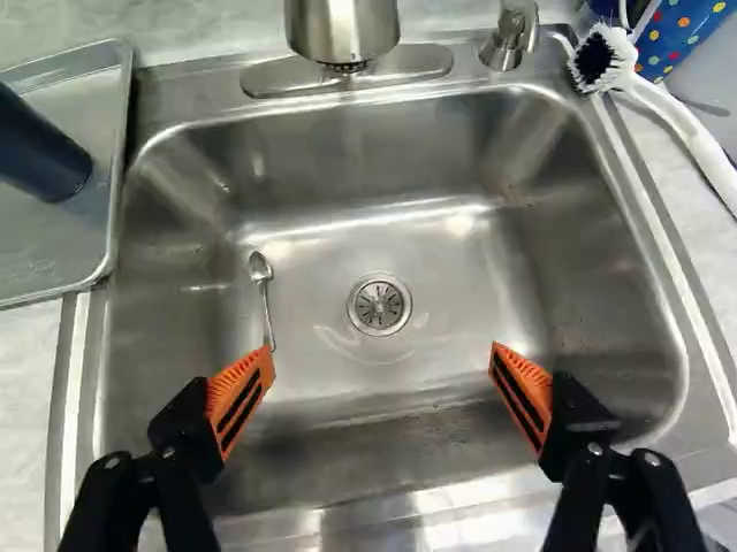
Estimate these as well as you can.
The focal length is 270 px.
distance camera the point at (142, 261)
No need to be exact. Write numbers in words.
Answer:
twelve inches
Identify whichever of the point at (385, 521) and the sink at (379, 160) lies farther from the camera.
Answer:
the sink at (379, 160)
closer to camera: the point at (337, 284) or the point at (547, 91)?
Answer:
the point at (547, 91)
